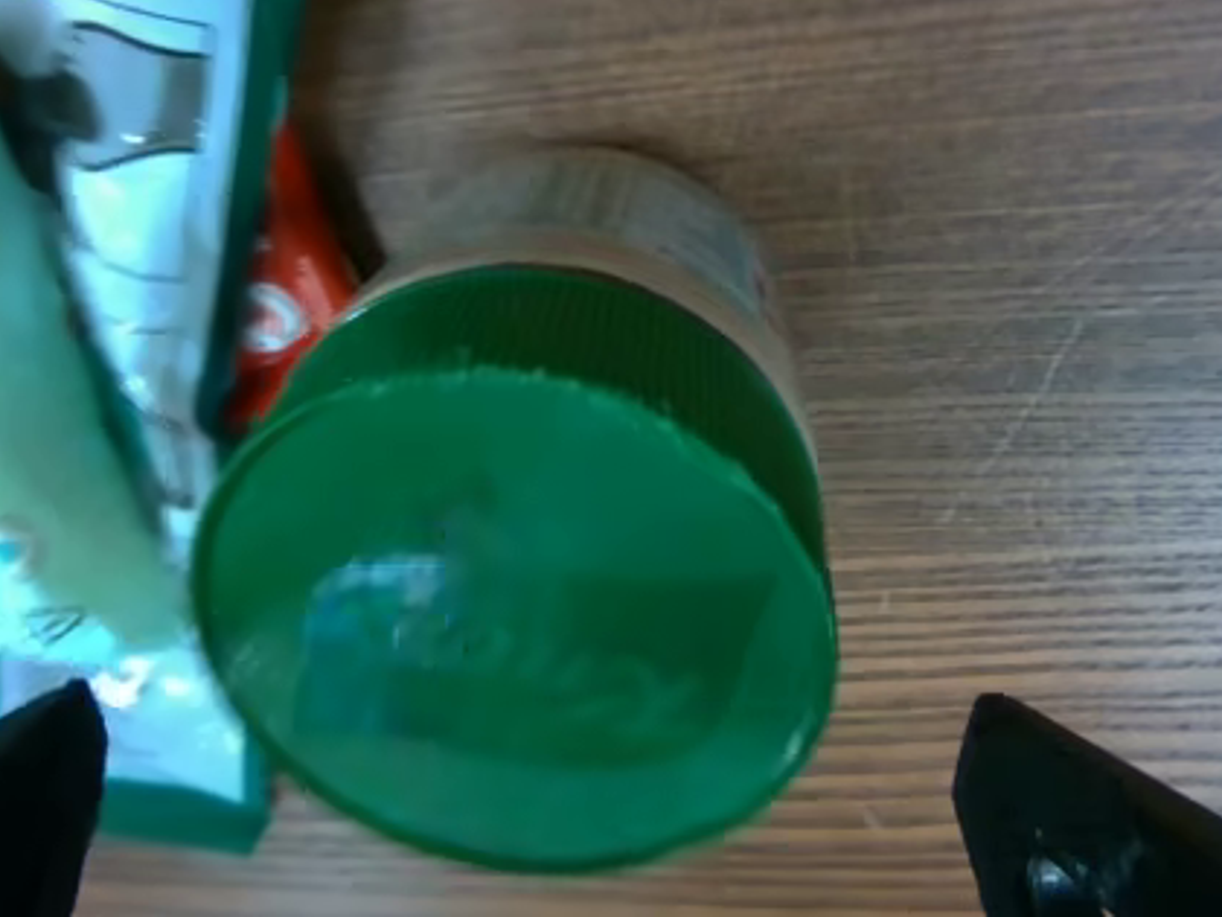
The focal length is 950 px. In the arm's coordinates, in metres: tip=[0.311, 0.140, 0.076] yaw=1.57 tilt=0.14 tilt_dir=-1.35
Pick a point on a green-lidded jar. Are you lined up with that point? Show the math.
Green-lidded jar: pixel (507, 598)
Where the gripper would land: (530, 717)
Offset right in the picture ≈ -0.003 m
Offset up in the picture ≈ 0.015 m
Picture right, in the arm's axes = (cos(yaw), sin(yaw)) = (cos(1.57), sin(1.57)) = (0.001, 1.000)
Picture up, in the arm's axes = (-sin(yaw), cos(yaw)) = (-1.000, 0.001)
Move = offset right × picture right + offset up × picture up = -0.003 × (0.001, 1.000) + 0.015 × (-1.000, 0.001) = (-0.015, -0.003) m
Target = tip + move = (0.311, 0.140) + (-0.015, -0.003) = (0.296, 0.137) m
Distance to move = √((-0.015)² + (-0.003)²) = 0.015 m
Lined up (within 0.02 m)? 0.015 < 0.02, so yes
